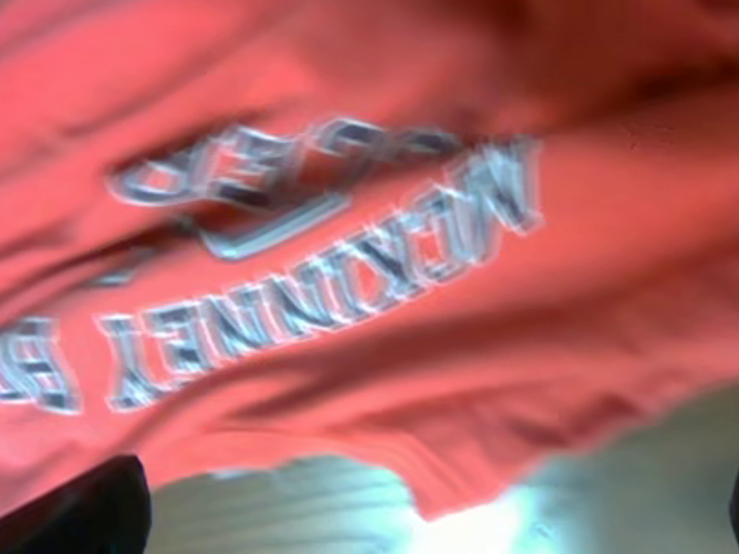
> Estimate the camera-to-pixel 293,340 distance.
around 264 mm
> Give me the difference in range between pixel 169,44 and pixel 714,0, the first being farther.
around 64 mm
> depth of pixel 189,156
around 268 mm
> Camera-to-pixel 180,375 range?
around 278 mm
